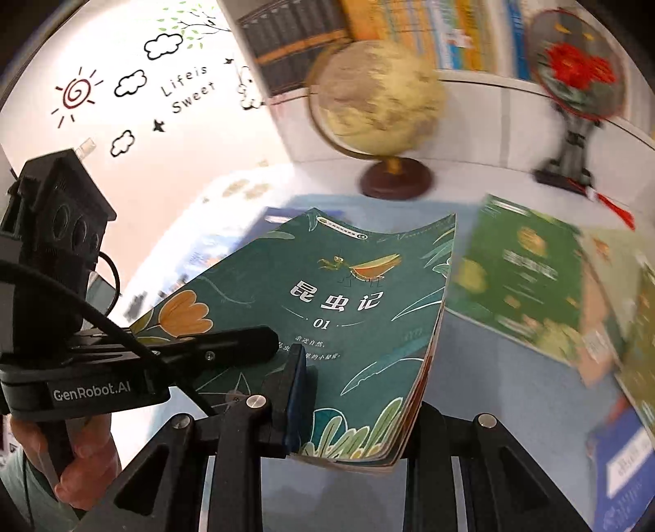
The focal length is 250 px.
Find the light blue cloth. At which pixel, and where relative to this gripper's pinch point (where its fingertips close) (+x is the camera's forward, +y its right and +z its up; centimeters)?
[491,389], offset (5.9, 15.1, -5.8)

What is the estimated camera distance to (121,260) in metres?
1.054

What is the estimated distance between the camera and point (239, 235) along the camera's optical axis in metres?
0.458

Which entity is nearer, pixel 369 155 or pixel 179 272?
pixel 369 155

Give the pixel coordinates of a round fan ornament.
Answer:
(577,70)

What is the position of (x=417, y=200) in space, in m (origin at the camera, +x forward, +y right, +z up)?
(0.368, 0.139, 0.140)

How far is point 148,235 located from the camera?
1160 mm

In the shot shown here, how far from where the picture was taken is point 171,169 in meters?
1.181

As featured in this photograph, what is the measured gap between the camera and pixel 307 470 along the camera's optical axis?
193 mm

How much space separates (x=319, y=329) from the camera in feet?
0.498

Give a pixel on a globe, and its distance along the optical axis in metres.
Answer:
(381, 98), 0.228 metres

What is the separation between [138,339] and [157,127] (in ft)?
5.286

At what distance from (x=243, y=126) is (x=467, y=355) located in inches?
81.21

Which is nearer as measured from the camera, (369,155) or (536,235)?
(536,235)

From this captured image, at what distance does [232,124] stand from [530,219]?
194.1 cm

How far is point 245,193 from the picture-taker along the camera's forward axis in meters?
0.570

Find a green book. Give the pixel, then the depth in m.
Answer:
[524,278], 0.229 m

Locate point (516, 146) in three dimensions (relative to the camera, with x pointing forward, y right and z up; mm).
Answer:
(322, 352, 269)

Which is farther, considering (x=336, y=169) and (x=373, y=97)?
(x=336, y=169)

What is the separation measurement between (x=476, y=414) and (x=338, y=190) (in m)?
0.419

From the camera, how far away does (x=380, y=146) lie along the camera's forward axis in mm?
297
